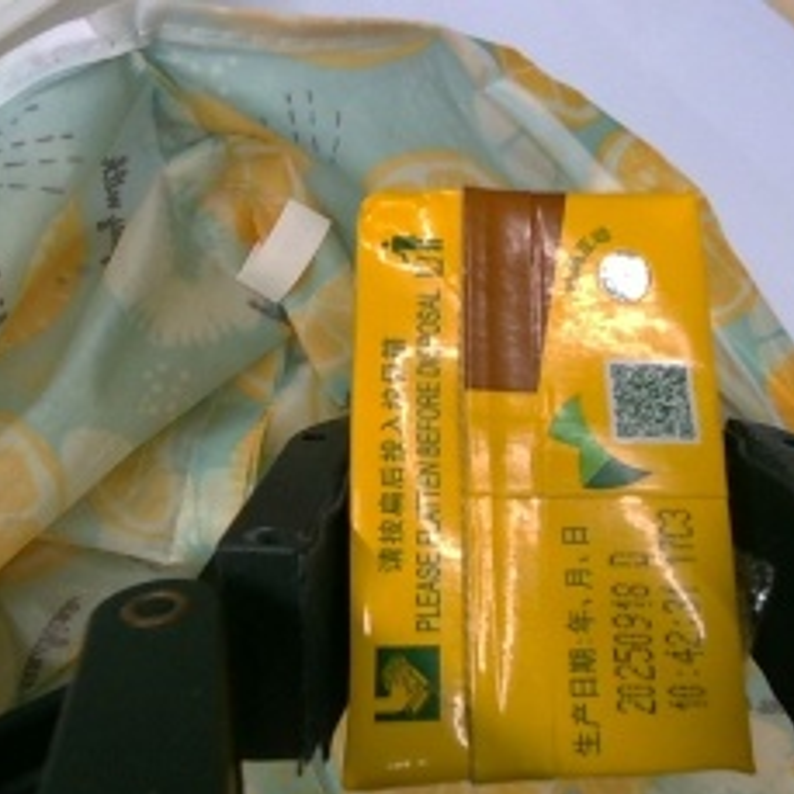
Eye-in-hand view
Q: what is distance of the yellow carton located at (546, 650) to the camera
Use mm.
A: 78 millimeters
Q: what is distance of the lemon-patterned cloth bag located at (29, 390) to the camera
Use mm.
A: 130 millimeters
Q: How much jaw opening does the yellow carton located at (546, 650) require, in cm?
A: 4.1 centimeters
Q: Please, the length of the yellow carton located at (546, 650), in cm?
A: 6.5 centimeters
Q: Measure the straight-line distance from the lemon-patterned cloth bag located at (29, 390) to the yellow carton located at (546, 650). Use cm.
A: 10.3 centimeters
